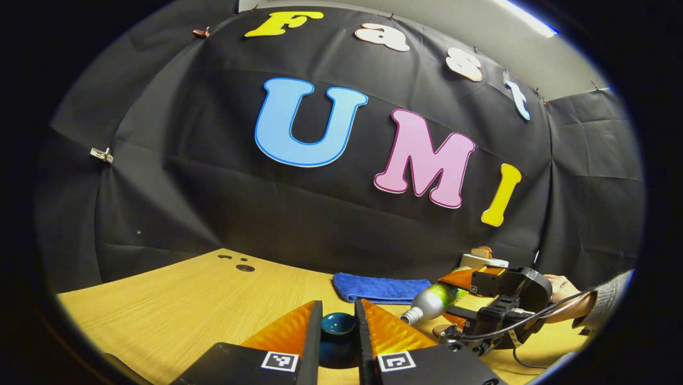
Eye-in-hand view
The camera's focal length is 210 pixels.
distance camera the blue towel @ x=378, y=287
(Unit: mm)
About 495 mm.
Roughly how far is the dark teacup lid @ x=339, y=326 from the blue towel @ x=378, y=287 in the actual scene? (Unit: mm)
About 443 mm.
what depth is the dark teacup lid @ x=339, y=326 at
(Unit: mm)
About 107 mm.
